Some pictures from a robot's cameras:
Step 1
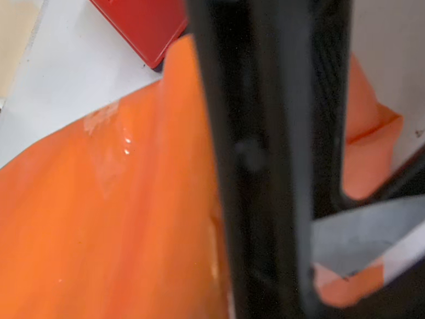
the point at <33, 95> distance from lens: 41.6 cm
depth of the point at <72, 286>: 10.7 cm
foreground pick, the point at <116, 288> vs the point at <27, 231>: the point at <116, 288>
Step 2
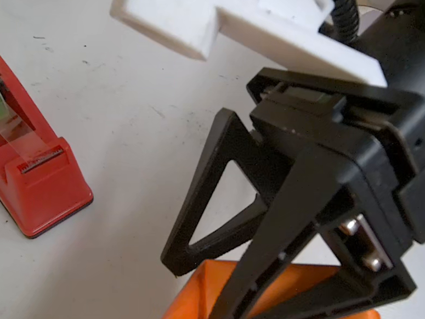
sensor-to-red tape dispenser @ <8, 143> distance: 27.1 cm
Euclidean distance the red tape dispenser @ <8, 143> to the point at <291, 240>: 23.7 cm
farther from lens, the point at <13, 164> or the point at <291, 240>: the point at <13, 164>
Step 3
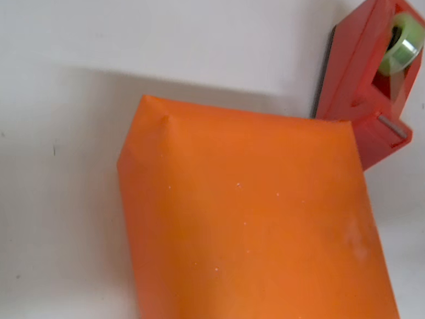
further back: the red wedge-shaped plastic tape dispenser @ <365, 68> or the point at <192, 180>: the red wedge-shaped plastic tape dispenser @ <365, 68>
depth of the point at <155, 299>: 18.0 cm
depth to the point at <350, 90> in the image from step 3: 31.8 cm
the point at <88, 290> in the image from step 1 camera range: 10.2 cm
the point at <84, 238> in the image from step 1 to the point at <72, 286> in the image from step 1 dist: 1.4 cm
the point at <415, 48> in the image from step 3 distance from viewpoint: 32.2 cm
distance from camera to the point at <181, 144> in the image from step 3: 17.7 cm
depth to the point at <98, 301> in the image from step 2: 26.5 cm
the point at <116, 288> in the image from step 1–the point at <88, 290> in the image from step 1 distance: 1.5 cm
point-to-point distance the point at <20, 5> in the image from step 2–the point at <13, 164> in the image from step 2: 31.4 cm
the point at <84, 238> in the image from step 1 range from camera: 11.2 cm
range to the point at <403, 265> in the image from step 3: 34.7 cm
